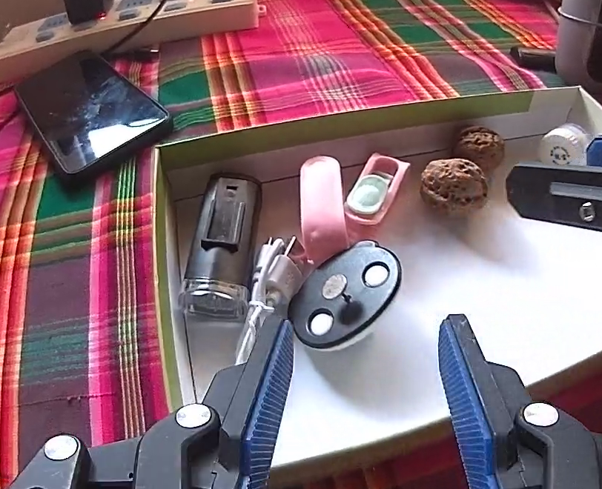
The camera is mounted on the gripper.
How far is the spot at column 586, row 267 from me, looking through this camera? (Unit: cm)
18.4
I want to know how far the spot at column 93, row 132 is from the spot at column 491, row 479. (Unit: cm)
26.6
The spot at column 355, row 317 vs the spot at column 491, row 479, which is nearer the lens?
spot at column 491, row 479
What's the z-distance of the spot at column 285, row 447 from the camera? (Unit: cm)
14.7
the camera and the spot at column 93, row 132 more than 20 centimeters apart? True or false?
True.
What's the distance to the spot at column 388, row 390 from the camera position? (Unit: cm)
15.8
